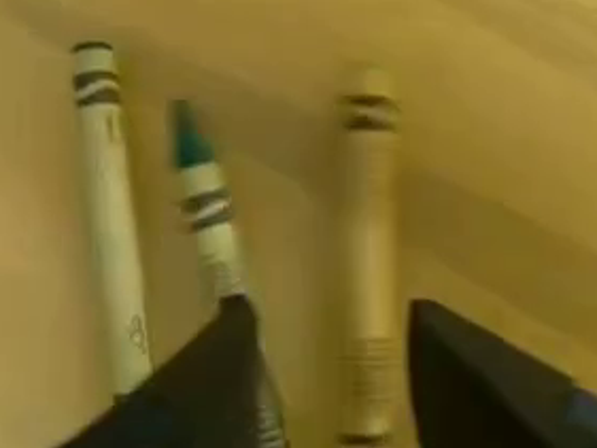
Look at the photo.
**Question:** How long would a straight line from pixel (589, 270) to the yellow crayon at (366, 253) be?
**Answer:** Approx. 4.2 cm

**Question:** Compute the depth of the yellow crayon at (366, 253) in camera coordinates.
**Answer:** Approx. 13.4 cm

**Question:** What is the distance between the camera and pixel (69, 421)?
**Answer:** Approx. 13.8 cm

